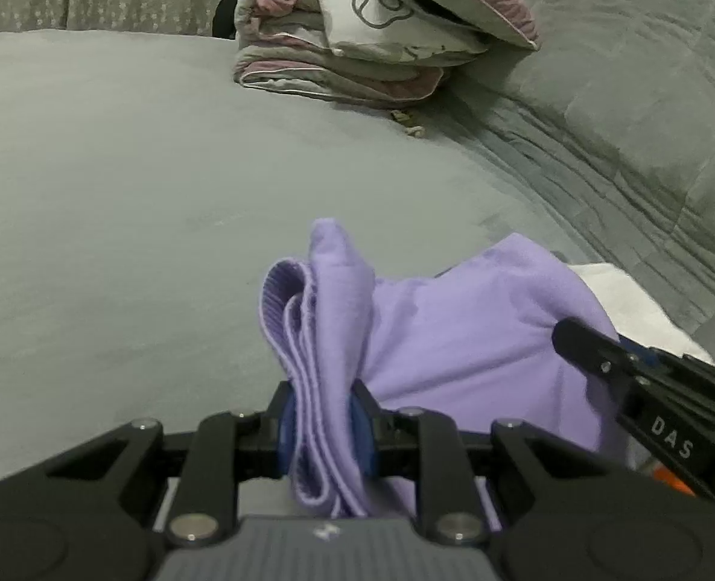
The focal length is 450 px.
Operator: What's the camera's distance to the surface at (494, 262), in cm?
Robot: 24.3 cm
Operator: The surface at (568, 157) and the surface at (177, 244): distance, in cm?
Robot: 68.1 cm
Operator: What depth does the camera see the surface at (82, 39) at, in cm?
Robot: 96.2 cm
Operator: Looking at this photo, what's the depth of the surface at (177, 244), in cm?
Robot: 39.7 cm
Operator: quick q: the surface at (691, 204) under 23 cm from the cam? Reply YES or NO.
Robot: NO
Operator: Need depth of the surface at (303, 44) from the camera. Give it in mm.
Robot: 882 mm
